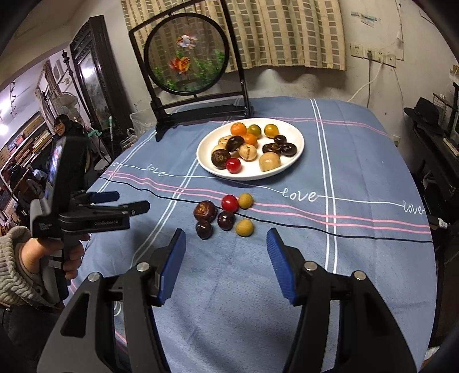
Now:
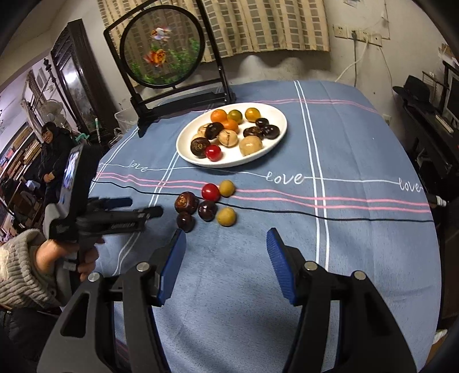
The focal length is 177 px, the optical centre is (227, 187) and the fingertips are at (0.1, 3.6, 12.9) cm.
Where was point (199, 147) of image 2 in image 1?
[220, 158]
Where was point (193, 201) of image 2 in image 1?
[213, 210]
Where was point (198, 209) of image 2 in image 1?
[217, 219]
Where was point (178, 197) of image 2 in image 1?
[197, 205]
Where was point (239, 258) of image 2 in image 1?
[254, 266]
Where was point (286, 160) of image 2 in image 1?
[302, 178]
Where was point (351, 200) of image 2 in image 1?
[359, 219]
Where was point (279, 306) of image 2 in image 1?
[289, 312]
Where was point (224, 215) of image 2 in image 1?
[242, 226]
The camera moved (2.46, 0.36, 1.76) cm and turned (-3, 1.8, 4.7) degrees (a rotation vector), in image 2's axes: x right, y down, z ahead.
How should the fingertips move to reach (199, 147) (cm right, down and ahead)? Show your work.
In image 1: (220, 158)
Lens distortion: small
Without the rotation = (220, 158) rotated by (3, -1.8, -4.7) degrees = (212, 149)
Parallax in x = 212 - 199 = 13 px
Pixels from centre = 212 - 227 = -15 px
Depth = (focal length * move right - pixels from centre * move ahead) / parallax = (177 * 2.46 - (-15) * 1.76) / 13 = (435.42 - (-26.4)) / 13 = 461.82 / 13 = 35.5 cm
Right of the camera ~ -5.8 cm
Down from the camera ~ -8.4 cm
Offset = (right, down, depth) - fingertips = (-5.8, -8.4, 35.5) - (0.1, 3.6, 12.9) = (-5.9, -12.0, 22.6) cm
Between the fingers? no
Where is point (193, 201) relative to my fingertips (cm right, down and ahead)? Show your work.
In image 1: (213, 210)
Lens distortion: small
Without the rotation = (213, 210) rotated by (3, -1.8, -4.7) degrees = (209, 202)
Parallax in x = 209 - 193 = 16 px
Pixels from centre = 209 - 227 = -18 px
Depth = (focal length * move right - pixels from centre * move ahead) / parallax = (177 * 2.46 - (-18) * 1.76) / 16 = (435.42 - (-31.68)) / 16 = 467.1 / 16 = 29.2 cm
Right of the camera = (x - centre x) * depth / focal length = (193 - 227) * 29.2 / 177 = -5.6 cm
Down from the camera = (y - centre y) * depth / focal length = (201 - 187) * 29.2 / 177 = 2.3 cm
Offset = (right, down, depth) - fingertips = (-5.6, 2.3, 29.2) - (0.1, 3.6, 12.9) = (-5.7, -1.3, 16.3) cm
Between the fingers? no
